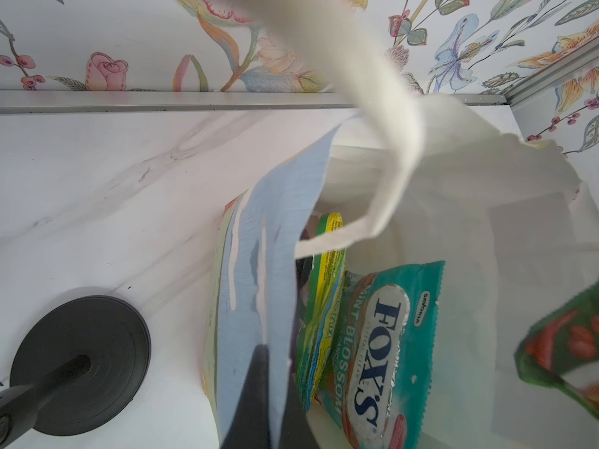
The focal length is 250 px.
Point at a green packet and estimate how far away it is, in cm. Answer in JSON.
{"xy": [322, 298], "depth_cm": 18.5}
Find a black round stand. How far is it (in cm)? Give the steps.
Location: (97, 328)
Edge pixels: (53, 310), (112, 417)
Size in pixels = √((112 − 53)² + (417 − 310)²) = 122 px
Real size ≈ 11.3 cm
Depth = focal length × real size ÷ size in pixels = 250 × 11.3 ÷ 122 = 23.2 cm
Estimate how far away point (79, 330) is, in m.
0.248
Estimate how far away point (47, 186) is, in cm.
28.1
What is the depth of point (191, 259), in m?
0.309
